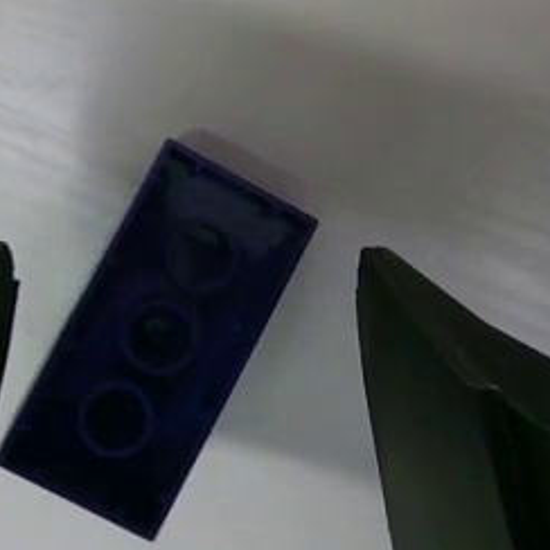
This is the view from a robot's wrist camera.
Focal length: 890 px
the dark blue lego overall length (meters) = 0.07
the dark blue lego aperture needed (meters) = 0.03
